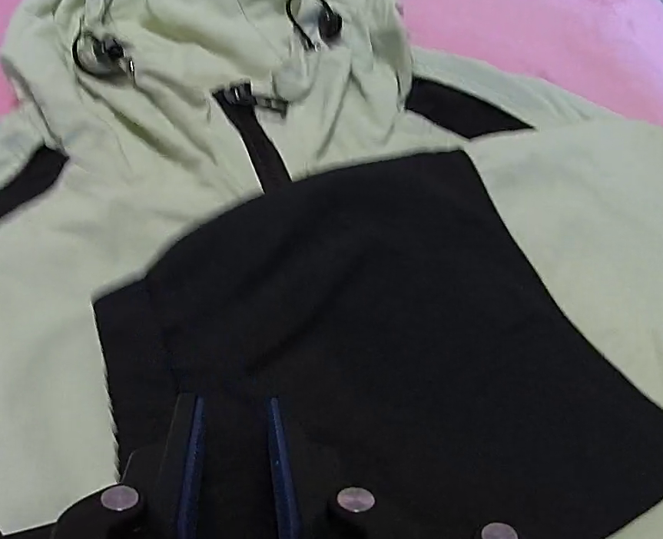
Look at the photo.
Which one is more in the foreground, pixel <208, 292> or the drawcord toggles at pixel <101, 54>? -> That's pixel <208, 292>.
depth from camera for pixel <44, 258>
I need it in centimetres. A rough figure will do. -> That's 16 cm.
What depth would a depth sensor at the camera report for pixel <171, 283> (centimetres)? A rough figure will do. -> Roughly 16 cm.
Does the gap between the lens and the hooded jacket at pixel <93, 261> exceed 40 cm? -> no
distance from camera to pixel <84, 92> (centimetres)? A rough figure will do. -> Roughly 19 cm.
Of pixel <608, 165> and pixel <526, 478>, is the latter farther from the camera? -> no
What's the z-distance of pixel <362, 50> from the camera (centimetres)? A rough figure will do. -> It's about 24 cm away.
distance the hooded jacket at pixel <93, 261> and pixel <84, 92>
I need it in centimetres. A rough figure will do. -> approx 9 cm
